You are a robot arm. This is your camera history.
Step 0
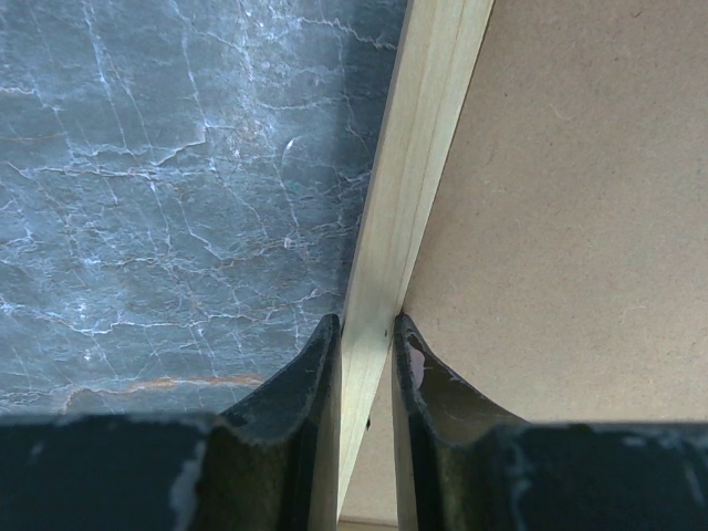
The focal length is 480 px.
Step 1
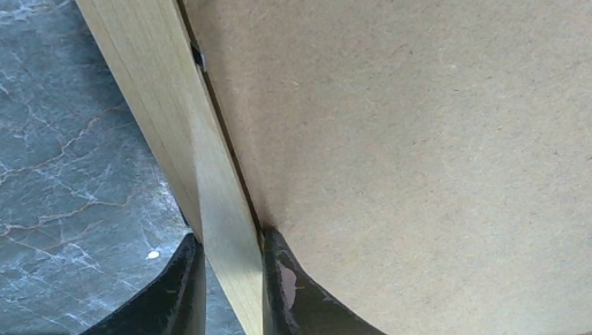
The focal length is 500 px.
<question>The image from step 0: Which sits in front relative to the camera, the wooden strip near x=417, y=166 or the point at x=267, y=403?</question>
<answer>The point at x=267, y=403 is in front.</answer>
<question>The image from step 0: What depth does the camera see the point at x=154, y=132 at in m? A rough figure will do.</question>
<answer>Around 0.12 m.</answer>
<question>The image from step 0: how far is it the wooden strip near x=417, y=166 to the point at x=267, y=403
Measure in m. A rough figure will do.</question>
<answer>Close to 0.06 m.</answer>
